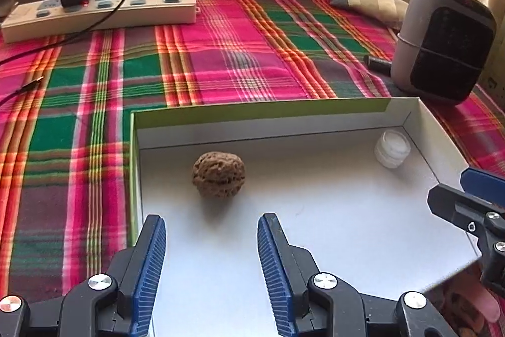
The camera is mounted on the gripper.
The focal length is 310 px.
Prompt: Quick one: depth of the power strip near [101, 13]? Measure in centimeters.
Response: Approximately 32.4 cm.

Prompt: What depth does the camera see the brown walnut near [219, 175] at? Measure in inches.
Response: Approximately 6.7 in.

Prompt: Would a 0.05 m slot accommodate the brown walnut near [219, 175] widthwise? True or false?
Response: True.

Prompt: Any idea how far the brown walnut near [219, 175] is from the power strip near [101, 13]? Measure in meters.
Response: Approximately 0.267 m.

